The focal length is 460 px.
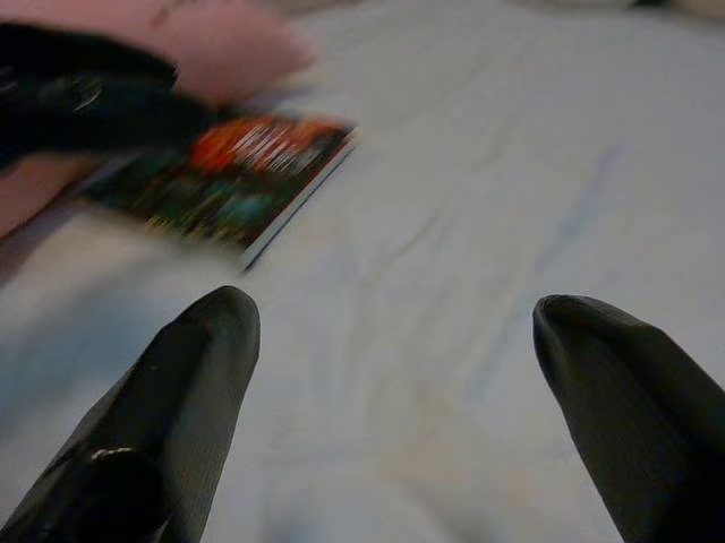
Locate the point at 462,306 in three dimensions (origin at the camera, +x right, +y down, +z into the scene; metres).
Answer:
(0.061, 0.023, 0.274)

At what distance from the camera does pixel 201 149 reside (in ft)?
1.260

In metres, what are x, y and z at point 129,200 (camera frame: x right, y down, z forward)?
(-0.168, -0.049, 0.336)

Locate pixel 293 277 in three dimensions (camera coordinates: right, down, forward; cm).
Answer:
(-4.1, 0.6, 28.6)

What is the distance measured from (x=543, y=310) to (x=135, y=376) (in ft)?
0.253

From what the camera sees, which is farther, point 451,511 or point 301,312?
point 301,312

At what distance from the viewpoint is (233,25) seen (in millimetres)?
401

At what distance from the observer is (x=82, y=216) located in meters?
0.324

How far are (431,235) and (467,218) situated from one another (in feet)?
0.119

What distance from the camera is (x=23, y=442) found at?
219 mm

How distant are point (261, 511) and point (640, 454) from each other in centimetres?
16.9

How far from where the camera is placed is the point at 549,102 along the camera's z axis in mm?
498

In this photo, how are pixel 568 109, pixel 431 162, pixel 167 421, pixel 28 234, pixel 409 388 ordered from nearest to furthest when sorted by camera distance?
pixel 167 421 → pixel 409 388 → pixel 28 234 → pixel 431 162 → pixel 568 109

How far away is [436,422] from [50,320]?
8.71 inches

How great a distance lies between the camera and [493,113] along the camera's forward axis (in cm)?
47.2

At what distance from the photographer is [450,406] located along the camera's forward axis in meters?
0.225

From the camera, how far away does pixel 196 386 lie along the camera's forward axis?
6.6cm

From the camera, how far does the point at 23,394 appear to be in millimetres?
234

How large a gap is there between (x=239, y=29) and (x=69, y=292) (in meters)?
0.269

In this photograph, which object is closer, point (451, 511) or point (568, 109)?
point (451, 511)

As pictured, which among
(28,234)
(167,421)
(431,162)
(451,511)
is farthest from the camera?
(431,162)

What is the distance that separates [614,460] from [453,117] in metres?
0.429

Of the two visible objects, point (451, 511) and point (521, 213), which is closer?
point (451, 511)
